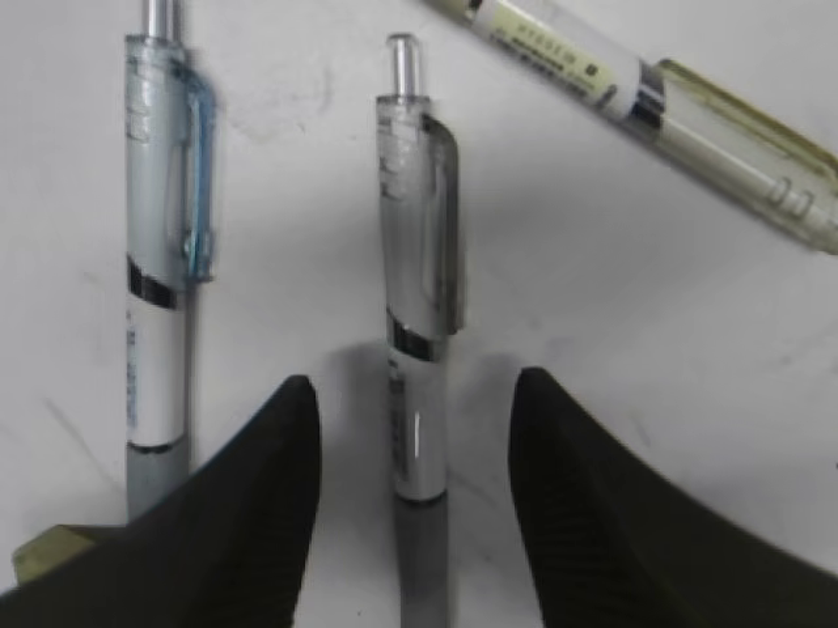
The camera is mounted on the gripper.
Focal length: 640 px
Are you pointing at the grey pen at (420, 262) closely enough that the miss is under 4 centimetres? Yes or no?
Yes.

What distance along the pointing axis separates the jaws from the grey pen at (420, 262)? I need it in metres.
It's 0.015 metres.

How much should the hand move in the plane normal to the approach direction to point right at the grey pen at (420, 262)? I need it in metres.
The gripper should go 0.001 metres to the right and 0.027 metres up.

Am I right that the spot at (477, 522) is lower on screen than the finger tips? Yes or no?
Yes.

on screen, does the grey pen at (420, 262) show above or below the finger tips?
The grey pen at (420, 262) appears above the finger tips in the photo.

